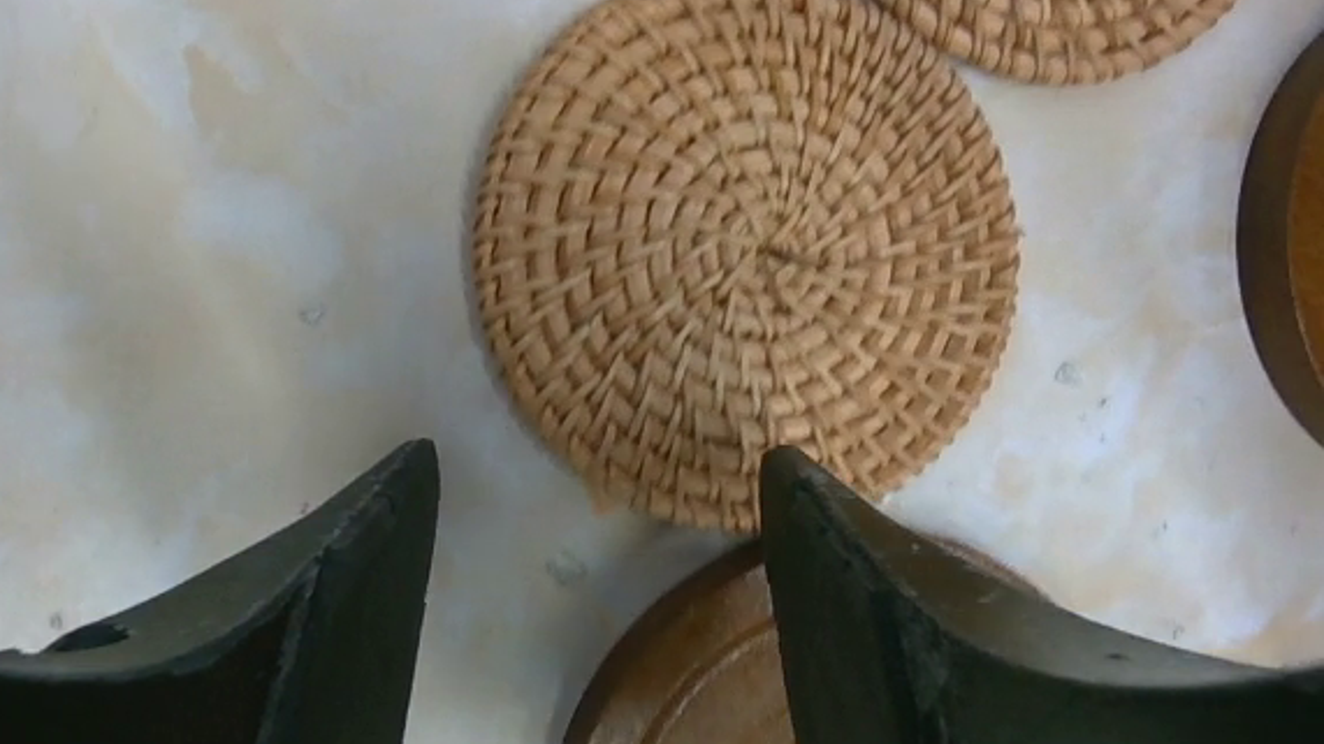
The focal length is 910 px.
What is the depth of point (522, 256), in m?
0.150
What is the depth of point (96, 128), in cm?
14.1
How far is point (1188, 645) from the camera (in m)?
0.182
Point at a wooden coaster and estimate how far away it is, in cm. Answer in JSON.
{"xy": [1281, 214], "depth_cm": 17.2}
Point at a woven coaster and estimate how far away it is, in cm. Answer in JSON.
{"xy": [745, 230], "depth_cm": 15.8}
